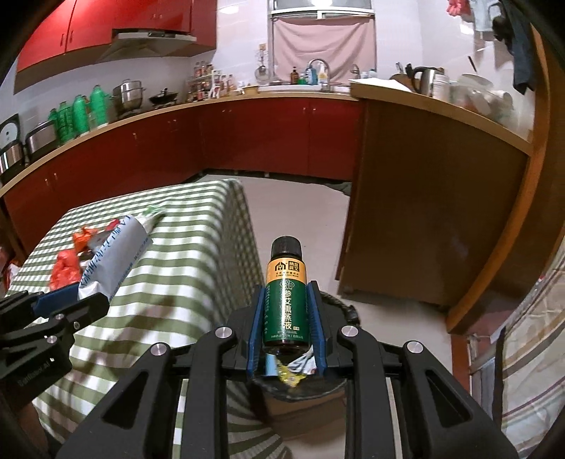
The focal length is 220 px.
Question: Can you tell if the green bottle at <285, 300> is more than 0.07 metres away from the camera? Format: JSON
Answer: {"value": true}

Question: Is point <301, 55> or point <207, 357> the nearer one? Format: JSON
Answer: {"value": "point <207, 357>"}

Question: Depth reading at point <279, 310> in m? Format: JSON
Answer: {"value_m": 0.101}

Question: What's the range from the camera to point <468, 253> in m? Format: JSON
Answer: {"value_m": 0.546}

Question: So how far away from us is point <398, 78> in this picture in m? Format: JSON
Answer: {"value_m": 1.321}

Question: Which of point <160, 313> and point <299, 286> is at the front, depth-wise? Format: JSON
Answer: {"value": "point <299, 286>"}

